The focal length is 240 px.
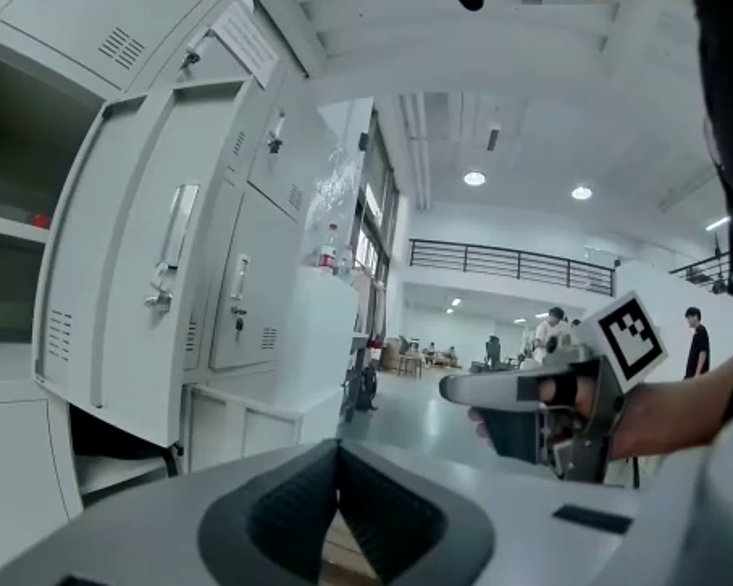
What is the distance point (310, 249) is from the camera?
914 mm

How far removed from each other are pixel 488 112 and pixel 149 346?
18.536 feet

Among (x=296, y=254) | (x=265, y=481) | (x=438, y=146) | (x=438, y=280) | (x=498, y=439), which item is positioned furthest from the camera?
(x=438, y=280)

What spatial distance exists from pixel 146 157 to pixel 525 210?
8.012 m

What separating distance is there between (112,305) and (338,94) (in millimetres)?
2008

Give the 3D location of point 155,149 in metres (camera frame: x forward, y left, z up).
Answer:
(0.213, 0.248, 0.186)

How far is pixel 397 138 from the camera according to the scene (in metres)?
4.648

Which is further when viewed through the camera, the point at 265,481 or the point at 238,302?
the point at 238,302

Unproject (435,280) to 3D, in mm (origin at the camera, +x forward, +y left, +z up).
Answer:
(6012, -1691, 329)

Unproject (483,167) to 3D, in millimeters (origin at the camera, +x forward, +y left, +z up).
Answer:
(5331, -2786, 2974)

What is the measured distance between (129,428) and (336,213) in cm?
108.2

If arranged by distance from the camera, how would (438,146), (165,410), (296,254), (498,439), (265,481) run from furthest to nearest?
(438,146), (296,254), (498,439), (165,410), (265,481)

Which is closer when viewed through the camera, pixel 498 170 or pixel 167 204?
pixel 167 204

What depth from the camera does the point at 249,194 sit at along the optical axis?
54.2 centimetres

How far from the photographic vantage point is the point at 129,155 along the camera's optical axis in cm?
19.4

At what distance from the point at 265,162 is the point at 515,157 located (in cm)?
606.6

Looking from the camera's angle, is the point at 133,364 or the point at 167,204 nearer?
the point at 133,364

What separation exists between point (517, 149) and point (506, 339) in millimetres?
4344

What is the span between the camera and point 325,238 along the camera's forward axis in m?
1.023

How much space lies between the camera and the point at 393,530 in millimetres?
62

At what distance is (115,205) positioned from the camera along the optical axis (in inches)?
7.25

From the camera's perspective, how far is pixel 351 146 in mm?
2338

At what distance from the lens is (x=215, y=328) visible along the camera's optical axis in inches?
18.77
